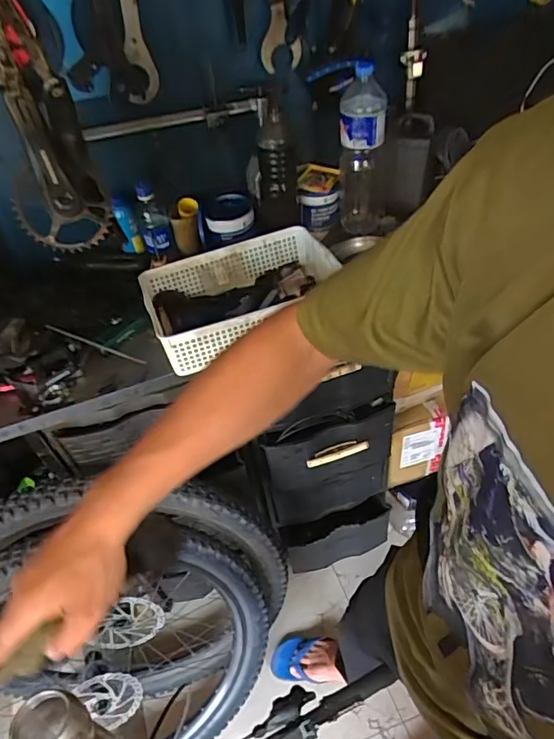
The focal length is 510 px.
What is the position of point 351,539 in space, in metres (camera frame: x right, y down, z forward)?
(0.203, 0.469, 1.361)

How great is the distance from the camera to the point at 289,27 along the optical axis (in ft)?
3.012

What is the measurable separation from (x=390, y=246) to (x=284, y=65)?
833 mm

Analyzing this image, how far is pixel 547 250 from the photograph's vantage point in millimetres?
245

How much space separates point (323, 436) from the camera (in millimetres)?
1068

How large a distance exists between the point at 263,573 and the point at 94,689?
0.389 m

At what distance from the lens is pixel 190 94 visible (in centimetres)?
122.9

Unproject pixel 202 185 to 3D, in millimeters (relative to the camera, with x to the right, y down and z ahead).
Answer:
(-152, -369, 1070)

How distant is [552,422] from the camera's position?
0.238 meters

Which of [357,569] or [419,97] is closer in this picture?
[419,97]

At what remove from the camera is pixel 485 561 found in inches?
12.49

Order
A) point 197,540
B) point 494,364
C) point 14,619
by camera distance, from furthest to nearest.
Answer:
point 197,540
point 14,619
point 494,364

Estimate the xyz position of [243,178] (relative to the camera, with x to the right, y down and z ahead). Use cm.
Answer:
(-6.9, -39.5, 110.6)

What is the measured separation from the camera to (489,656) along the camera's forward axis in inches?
13.34

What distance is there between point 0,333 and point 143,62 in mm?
543

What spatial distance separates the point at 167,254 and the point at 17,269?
0.294m

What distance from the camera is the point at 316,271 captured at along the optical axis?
982mm

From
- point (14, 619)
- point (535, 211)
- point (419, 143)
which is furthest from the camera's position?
point (419, 143)

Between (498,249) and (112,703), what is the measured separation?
3.491ft

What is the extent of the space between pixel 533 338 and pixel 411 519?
1351 millimetres

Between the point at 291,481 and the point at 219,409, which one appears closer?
the point at 219,409

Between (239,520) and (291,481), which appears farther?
(291,481)

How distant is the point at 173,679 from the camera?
124.4cm
